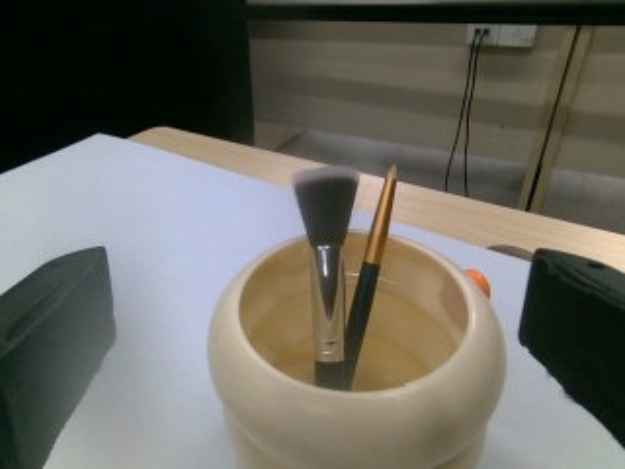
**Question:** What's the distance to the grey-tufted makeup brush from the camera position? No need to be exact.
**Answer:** 0.17 m.

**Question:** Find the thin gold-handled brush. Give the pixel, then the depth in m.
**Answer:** (372, 280), 0.17 m

